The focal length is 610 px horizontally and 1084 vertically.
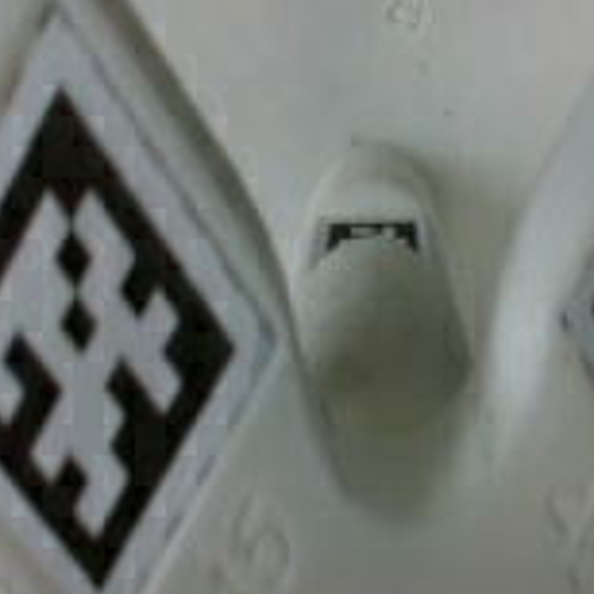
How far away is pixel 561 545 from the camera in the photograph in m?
0.06

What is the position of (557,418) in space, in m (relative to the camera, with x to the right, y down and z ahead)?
(0.027, 0.007, 0.061)

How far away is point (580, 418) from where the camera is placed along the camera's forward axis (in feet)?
0.20

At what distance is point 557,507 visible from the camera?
0.06 m

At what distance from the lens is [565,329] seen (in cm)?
5.9

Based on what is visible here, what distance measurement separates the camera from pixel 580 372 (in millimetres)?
60

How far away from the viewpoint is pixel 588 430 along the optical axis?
0.202 feet

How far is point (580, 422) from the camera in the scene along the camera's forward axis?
0.201 ft

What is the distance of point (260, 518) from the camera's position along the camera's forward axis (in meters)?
0.06

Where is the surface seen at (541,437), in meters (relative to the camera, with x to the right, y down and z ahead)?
(0.026, 0.008, 0.062)

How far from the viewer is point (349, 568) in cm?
6.5

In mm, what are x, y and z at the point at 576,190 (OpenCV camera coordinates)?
(29, -6, 61)
